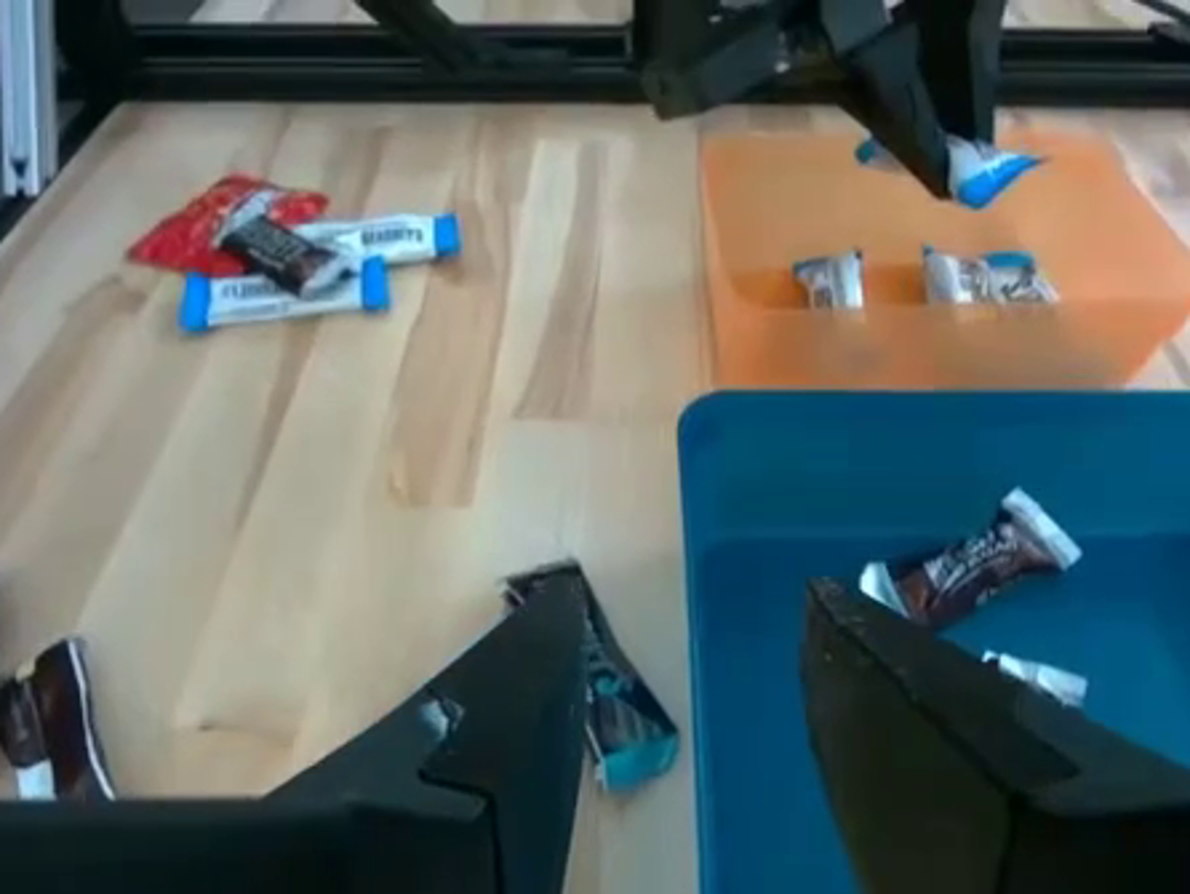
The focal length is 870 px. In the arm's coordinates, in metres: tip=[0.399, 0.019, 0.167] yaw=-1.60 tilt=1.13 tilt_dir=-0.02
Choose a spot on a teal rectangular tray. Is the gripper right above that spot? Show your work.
Teal rectangular tray: at (745, 457)
Spot straight below the gripper: below the picture
Error right in the picture ~ 0.027 m
Error up in the picture ~ 0.152 m
Picture right, in the arm's axes = (cos(yaw), sin(yaw)) = (cos(-1.60), sin(-1.60)) = (-0.029, -1.000)
Picture up, in the arm's axes = (-sin(yaw), cos(yaw)) = (1.000, -0.029)
Move = error right * picture right + error up * picture up = 0.027 * (-0.029, -1.000) + 0.152 * (1.000, -0.029) = (0.151, -0.031) m
Goal = tip + move = (0.399, 0.019) + (0.151, -0.031) = (0.550, -0.012) m
Length of the move = sqrt(0.151**2 + (-0.031)**2) = 0.154 m
Lined up (within 0.02 m)? 0.154 >= 0.02, so no
